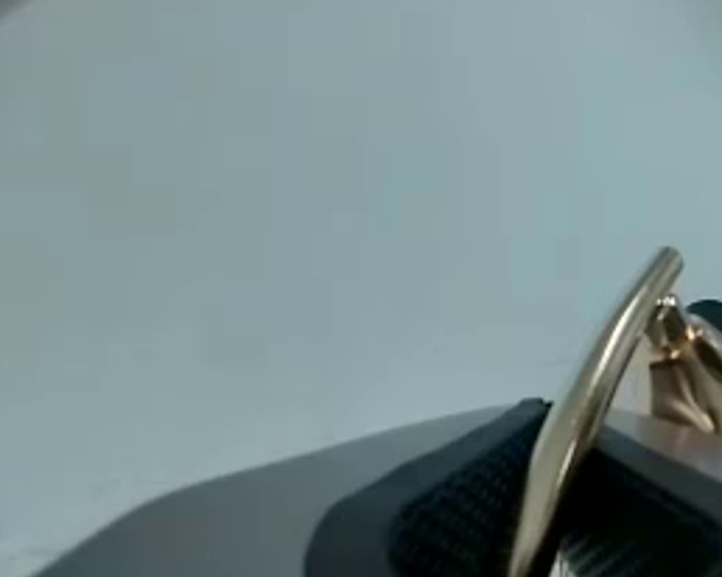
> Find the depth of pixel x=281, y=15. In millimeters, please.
Roughly 756 mm.
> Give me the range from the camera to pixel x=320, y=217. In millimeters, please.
Roughly 771 mm.
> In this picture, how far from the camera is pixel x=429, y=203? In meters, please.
It's 0.803 m away.
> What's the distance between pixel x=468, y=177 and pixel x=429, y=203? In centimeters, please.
Roughly 10.1 cm.
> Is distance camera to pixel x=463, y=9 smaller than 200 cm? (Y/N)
Y
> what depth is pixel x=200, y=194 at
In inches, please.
Roughly 29.1 in.
